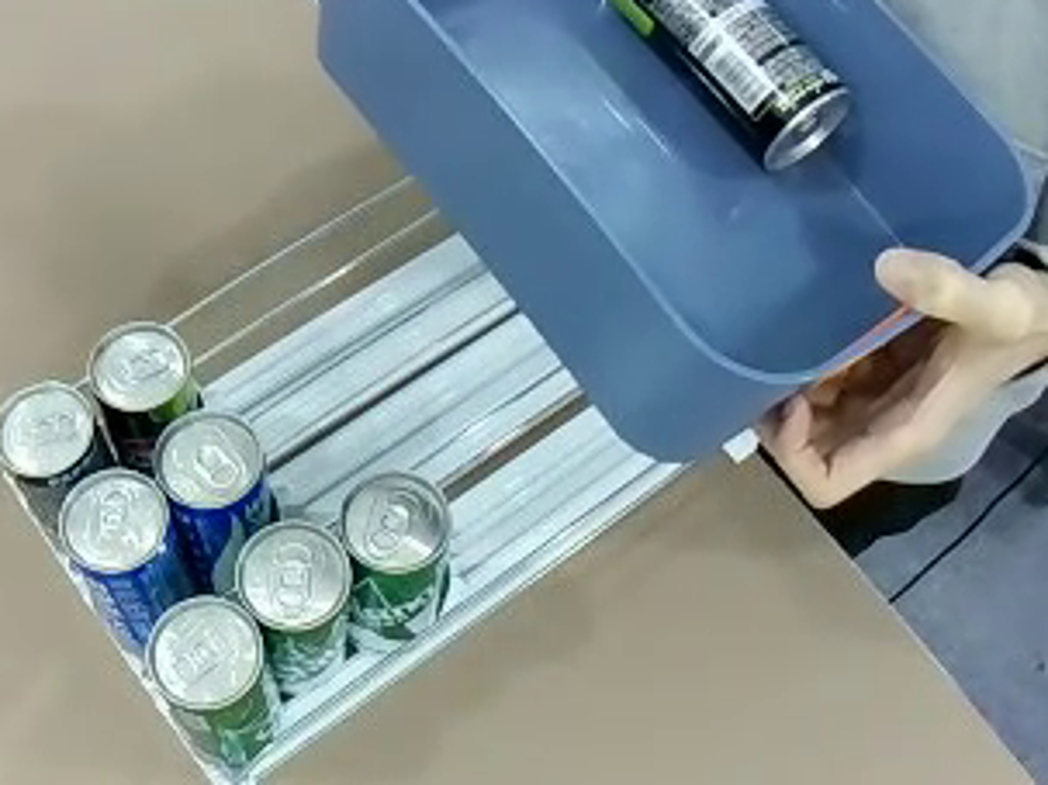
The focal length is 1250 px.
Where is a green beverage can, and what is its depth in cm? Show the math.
Pixel: (295, 575)
Endpoints: (257, 620), (350, 582)
Size in pixels = √((350 − 257)² + (620 − 582)²) = 100 px
Real size ≈ 4.5 cm
Distance = focal length × real size ÷ size in pixels = 1250 × 4.5 ÷ 100 = 56.2 cm
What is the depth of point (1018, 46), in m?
0.491
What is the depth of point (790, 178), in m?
0.531
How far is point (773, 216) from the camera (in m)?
0.526
